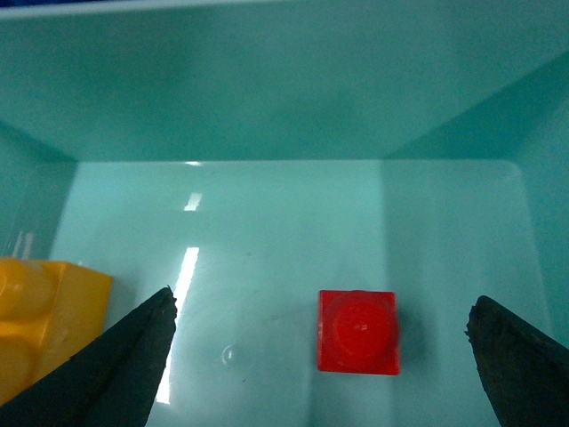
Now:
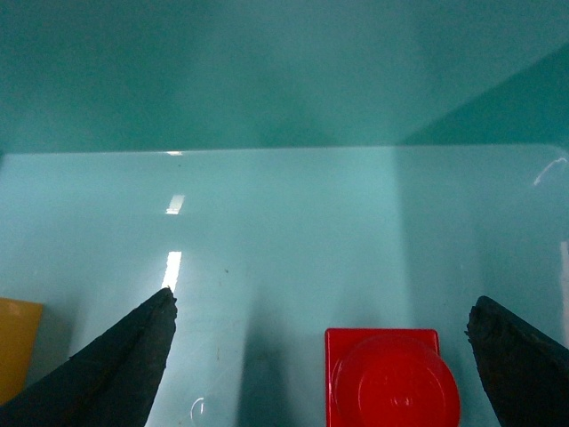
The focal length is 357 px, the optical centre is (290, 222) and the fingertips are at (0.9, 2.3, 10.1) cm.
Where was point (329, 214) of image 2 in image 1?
[326, 213]
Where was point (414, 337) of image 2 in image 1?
[379, 296]
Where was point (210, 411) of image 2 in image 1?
[236, 355]
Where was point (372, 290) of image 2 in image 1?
[360, 269]
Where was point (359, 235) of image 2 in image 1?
[350, 228]
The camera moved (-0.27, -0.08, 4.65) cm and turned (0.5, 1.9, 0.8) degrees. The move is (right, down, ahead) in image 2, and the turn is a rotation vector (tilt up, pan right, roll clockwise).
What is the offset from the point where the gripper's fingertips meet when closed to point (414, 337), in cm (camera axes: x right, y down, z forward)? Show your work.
In image 1: (379, 296)
Lens distortion: small
Without the rotation = (379, 296) rotated by (-0.5, -1.9, -0.8) degrees = (368, 298)
Disparity in x = 368 - 414 = -46 px
Pixels from centre = 368 - 290 = 78 px
Depth = (focal length * move right - pixels from centre * move ahead) / disparity = (357 * (-0.27) - 78 * 4.65) / (-46) = (-96.39 - 362.7) / (-46) = -459.09 / (-46) = 10.0 cm
Right of the camera = (x - centre x) * depth / focal length = (414 - 290) * 10.0 / 357 = 3.5 cm
Down from the camera = (y - centre y) * depth / focal length = (337 - 222) * 10.0 / 357 = 3.2 cm
Offset = (right, down, depth) - fingertips = (3.5, 3.2, 10.0) - (0.9, 2.3, 10.1) = (2.6, 0.9, -0.1) cm
Is that point where the fingertips would close? maybe
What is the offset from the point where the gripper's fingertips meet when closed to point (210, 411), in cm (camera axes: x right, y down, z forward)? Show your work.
In image 1: (236, 355)
Lens distortion: small
Without the rotation = (236, 355) rotated by (-0.5, -1.9, -0.8) degrees = (226, 360)
Disparity in y = 360 - 411 = -51 px
Pixels from centre = 360 - 222 = 138 px
Depth = (focal length * move down - pixels from centre * move ahead) / disparity = (357 * (-0.08) - 138 * 4.65) / (-51) = (-28.56 - 641.7) / (-51) = -670.26 / (-51) = 13.1 cm
Right of the camera = (x - centre x) * depth / focal length = (210 - 290) * 13.1 / 357 = -2.9 cm
Down from the camera = (y - centre y) * depth / focal length = (411 - 222) * 13.1 / 357 = 6.9 cm
Offset = (right, down, depth) - fingertips = (-2.9, 6.9, 13.1) - (0.9, 2.3, 10.1) = (-3.8, 4.6, 3.0) cm
Is that point where the fingertips would close? no
